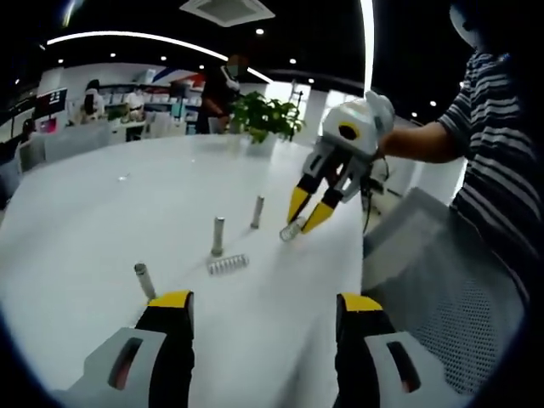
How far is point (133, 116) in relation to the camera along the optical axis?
2185 mm

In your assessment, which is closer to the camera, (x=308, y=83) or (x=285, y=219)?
(x=285, y=219)

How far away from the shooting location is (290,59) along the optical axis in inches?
124.44

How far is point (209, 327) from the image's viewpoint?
138 mm

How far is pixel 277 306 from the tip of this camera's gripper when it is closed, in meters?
0.078

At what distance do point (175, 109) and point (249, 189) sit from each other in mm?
3815

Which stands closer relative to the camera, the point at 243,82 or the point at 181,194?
the point at 181,194

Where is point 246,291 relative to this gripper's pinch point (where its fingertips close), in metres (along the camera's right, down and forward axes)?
(-0.030, 0.032, 0.073)

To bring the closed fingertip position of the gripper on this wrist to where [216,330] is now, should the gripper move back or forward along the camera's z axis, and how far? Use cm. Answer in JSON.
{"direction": "forward", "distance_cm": 2.2}

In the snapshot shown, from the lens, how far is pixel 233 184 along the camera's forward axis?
0.461 meters

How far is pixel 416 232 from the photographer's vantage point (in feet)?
0.779

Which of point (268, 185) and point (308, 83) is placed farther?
point (308, 83)

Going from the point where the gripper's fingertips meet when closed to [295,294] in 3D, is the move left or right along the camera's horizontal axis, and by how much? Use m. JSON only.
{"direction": "right", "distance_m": 0.027}

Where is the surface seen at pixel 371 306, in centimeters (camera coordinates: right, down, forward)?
(5.8, 5.5, 8.1)

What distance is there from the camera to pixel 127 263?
16.8cm

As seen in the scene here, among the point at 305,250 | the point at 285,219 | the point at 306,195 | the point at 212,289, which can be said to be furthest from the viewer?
the point at 285,219

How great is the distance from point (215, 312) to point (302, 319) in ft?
0.301

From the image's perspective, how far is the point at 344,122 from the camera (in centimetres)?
17.2

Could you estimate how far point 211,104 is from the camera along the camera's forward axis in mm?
1206

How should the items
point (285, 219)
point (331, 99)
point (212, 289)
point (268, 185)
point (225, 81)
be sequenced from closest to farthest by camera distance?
1. point (212, 289)
2. point (285, 219)
3. point (268, 185)
4. point (225, 81)
5. point (331, 99)

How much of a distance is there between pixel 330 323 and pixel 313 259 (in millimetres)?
109

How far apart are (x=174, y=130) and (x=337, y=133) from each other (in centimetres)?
298.1

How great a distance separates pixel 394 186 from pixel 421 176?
31.98 inches

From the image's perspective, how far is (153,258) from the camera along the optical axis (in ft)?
0.625

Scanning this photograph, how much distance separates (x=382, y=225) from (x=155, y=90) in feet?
16.032

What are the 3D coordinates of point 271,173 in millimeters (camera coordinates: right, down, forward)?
(7, -128, 613)

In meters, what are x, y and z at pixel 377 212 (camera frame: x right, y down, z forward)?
(1.824, 0.021, 2.642)
